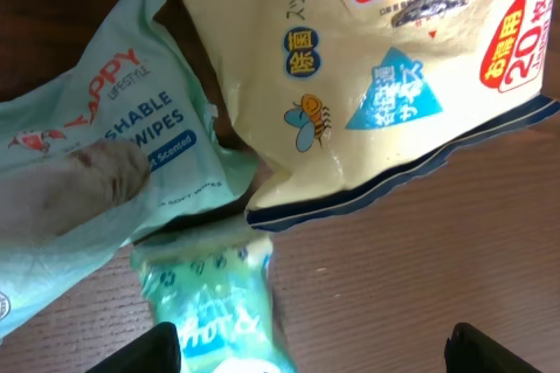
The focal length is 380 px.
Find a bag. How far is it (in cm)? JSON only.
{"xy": [371, 83], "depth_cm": 11.4}
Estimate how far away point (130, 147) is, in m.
0.106
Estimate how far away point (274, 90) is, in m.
0.120
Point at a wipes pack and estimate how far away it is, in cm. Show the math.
Location: (75, 164)
Edges: (4, 103), (102, 264)
Size in pixels = √((102 − 4)² + (264 − 103)²) = 188 px
Actual size ≈ 5.6 cm
Distance from the camera = focal length × actual size ÷ size in pixels = 380 × 5.6 ÷ 188 = 11.3 cm
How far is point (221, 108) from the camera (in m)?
0.149
